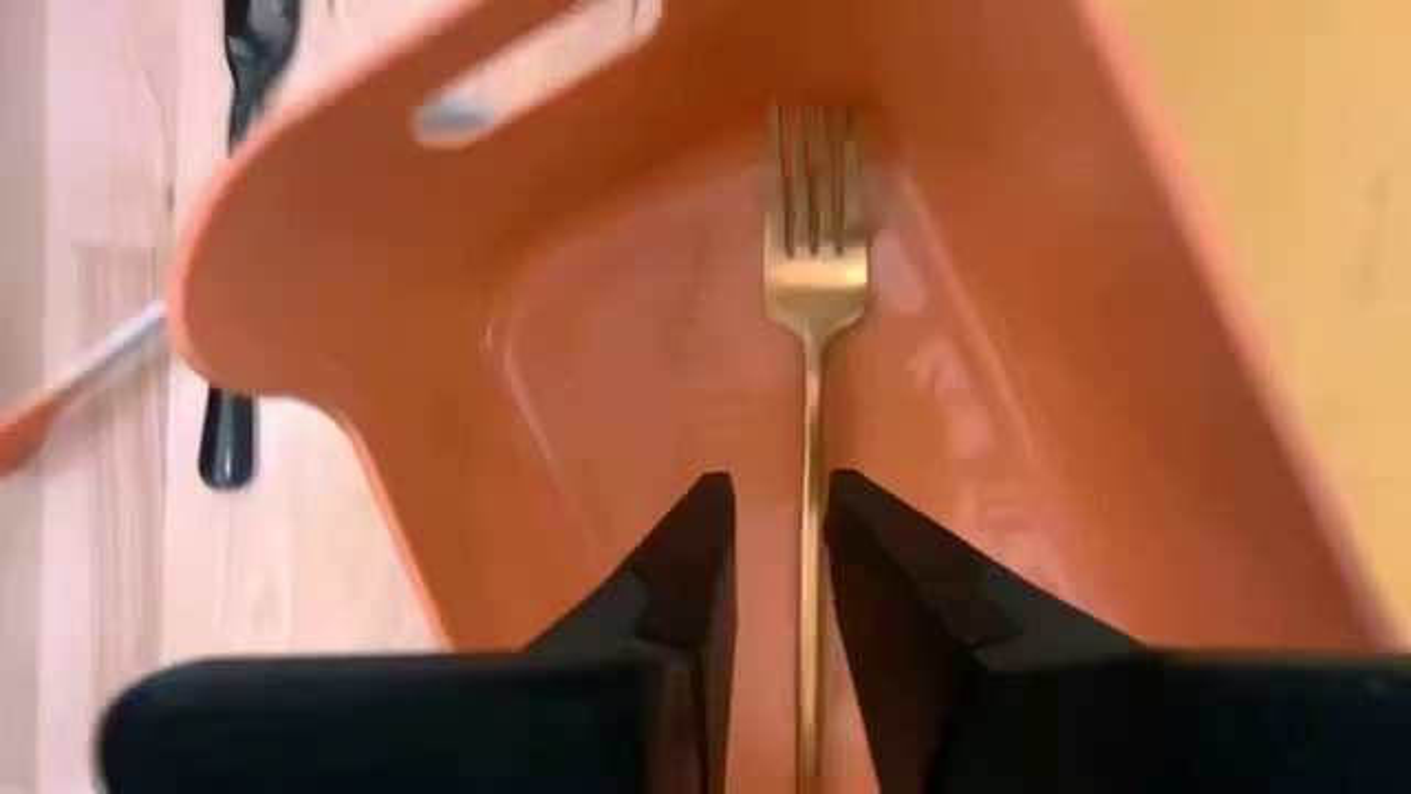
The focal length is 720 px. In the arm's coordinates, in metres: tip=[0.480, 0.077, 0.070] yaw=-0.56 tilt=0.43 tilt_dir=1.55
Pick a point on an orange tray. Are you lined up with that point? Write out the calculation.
Orange tray: at (397, 331)
Spot straight below the gripper: (808, 479)
Offset right in the picture: about -0.085 m
Offset up in the picture: about 0.034 m
Picture right, in the arm's axes = (cos(yaw), sin(yaw)) = (cos(-0.56), sin(-0.56)) = (0.847, -0.531)
Picture up, in the arm's axes = (-sin(yaw), cos(yaw)) = (0.531, 0.847)
Move = offset right * picture right + offset up * picture up = -0.085 * (0.847, -0.531) + 0.034 * (0.531, 0.847) = (-0.054, 0.074) m
Goal = tip + move = (0.480, 0.077) + (-0.054, 0.074) = (0.426, 0.151) m
Length of the move = sqrt((-0.054)^2 + 0.074^2) = 0.092 m
Lined up (within 0.02 m)? 0.092 >= 0.02, so no
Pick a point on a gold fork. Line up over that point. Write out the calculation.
Gold fork: at (812, 285)
Spot straight below the gripper: (808, 479)
Offset right in the picture: about 0.003 m
Offset up in the picture: about 0.044 m
Picture right, in the arm's axes = (cos(yaw), sin(yaw)) = (cos(-0.56), sin(-0.56)) = (0.847, -0.531)
Picture up, in the arm's axes = (-sin(yaw), cos(yaw)) = (0.531, 0.847)
Move = offset right * picture right + offset up * picture up = 0.003 * (0.847, -0.531) + 0.044 * (0.531, 0.847) = (0.026, 0.036) m
Goal = tip + move = (0.480, 0.077) + (0.026, 0.036) = (0.506, 0.113) m
Length of the move = sqrt(0.026^2 + 0.036^2) = 0.044 m
Already lined up (within 0.02 m)? 0.044 >= 0.02, so no
